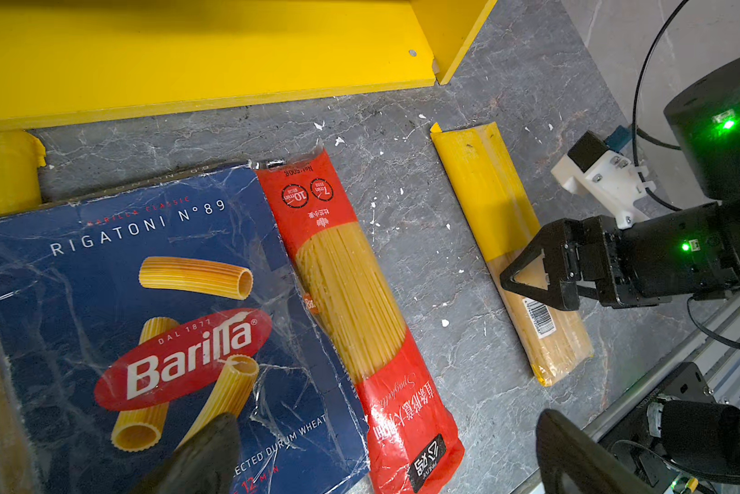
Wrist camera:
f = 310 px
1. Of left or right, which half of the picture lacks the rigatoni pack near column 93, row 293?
right
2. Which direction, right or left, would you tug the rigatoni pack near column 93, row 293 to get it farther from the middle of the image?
left
